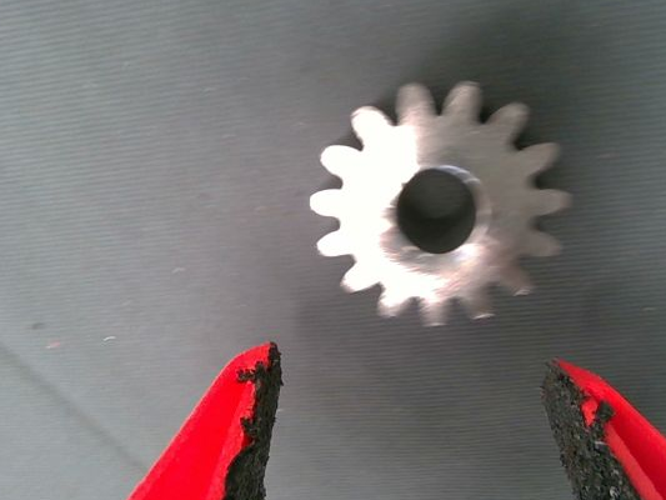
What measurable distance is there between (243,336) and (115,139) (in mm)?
54

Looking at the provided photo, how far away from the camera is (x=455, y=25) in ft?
0.30

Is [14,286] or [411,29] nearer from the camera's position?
[411,29]

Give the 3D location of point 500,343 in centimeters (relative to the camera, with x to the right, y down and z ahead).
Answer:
(3.9, 2.2, 11.1)

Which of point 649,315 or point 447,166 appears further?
point 649,315

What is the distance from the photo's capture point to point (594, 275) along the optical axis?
10.2 centimetres

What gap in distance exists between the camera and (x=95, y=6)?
10.1cm

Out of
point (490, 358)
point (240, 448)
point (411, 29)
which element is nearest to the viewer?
point (240, 448)

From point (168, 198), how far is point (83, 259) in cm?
2.9

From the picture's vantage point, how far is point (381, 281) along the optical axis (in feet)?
0.28

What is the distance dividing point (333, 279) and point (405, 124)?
1.84 inches

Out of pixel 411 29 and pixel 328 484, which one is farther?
pixel 328 484

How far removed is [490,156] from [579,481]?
0.06 metres

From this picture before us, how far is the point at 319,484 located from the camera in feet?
0.44

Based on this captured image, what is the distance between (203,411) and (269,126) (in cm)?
5.8

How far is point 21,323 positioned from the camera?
131 mm

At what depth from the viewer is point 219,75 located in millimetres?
102

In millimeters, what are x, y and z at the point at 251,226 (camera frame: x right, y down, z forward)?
(-18, -5, 112)

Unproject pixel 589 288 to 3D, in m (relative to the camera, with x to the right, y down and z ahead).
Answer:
(0.057, 0.008, 0.103)

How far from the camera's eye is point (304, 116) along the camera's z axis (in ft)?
0.33

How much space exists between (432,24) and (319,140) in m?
0.03

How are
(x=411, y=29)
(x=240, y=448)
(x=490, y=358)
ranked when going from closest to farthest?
(x=240, y=448)
(x=411, y=29)
(x=490, y=358)

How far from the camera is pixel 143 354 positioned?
0.420 ft
